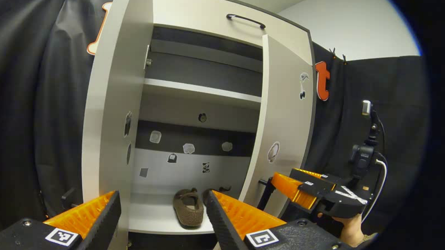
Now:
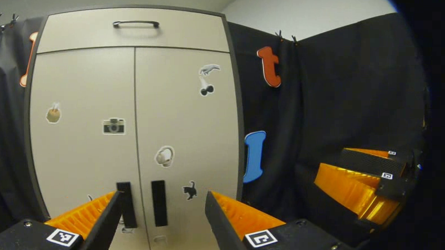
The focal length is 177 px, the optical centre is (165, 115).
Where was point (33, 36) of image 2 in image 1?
[106, 6]
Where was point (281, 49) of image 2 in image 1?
[332, 66]
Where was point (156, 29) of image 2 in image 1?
[262, 30]
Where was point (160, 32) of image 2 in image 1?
[264, 34]
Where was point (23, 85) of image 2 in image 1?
[90, 52]
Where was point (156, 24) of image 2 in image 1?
[262, 25]
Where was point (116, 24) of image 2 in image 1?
[229, 16]
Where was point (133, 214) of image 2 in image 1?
hidden
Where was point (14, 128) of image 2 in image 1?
[72, 97]
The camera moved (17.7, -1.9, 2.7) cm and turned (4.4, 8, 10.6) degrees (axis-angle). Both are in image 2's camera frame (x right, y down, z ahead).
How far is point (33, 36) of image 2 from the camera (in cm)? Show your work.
In image 1: (106, 6)
Lens distortion: too large to triangulate
Depth ≈ 58.9 cm
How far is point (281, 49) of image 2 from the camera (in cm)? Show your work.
In image 1: (332, 66)
Lens distortion: too large to triangulate
Depth ≈ 86.8 cm
